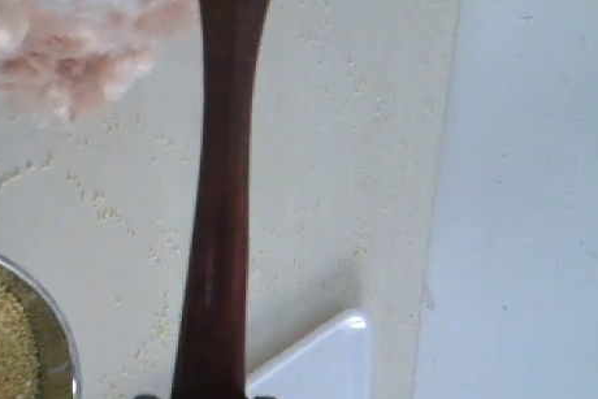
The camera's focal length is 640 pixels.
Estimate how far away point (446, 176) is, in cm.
49.6
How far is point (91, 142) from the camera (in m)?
0.274
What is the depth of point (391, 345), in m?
0.528
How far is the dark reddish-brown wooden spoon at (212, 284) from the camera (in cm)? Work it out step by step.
Physical size ≈ 1.1 cm
Opposite edges: (186, 283), (247, 287)
Size in pixels = √((247 - 186)² + (287 - 283)²) = 61 px
Distance from the camera = focal length · physical size / size in pixels = 640 · 1.1 / 61 = 11.5 cm
